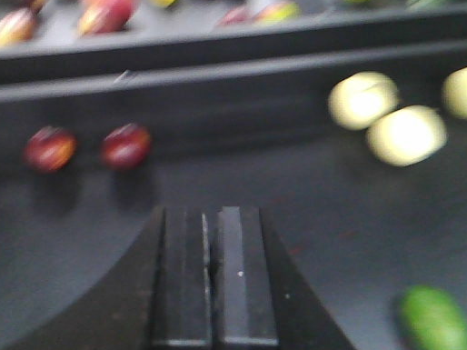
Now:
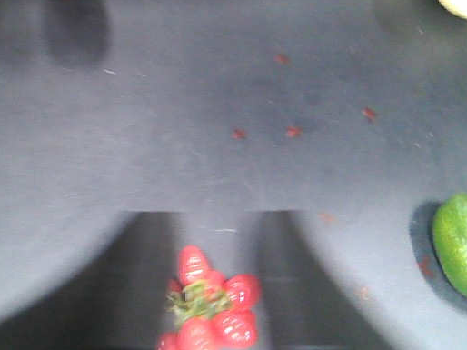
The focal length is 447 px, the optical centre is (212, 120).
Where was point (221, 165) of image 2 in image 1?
hidden
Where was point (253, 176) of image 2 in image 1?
hidden
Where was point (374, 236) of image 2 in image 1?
[363, 323]
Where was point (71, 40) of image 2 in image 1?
[130, 198]
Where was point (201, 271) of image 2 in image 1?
hidden
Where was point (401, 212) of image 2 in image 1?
[379, 303]
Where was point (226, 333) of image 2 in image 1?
out of view
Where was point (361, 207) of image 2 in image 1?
[350, 302]
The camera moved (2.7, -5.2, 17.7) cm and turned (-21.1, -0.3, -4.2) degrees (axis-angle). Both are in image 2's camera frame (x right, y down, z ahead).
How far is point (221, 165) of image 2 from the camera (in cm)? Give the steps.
Same point in image 1: hidden, so can't triangulate
Estimated depth ≈ 37.8 cm
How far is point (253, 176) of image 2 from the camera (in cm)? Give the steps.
Same point in image 1: hidden, so can't triangulate
Estimated depth ≈ 37.5 cm
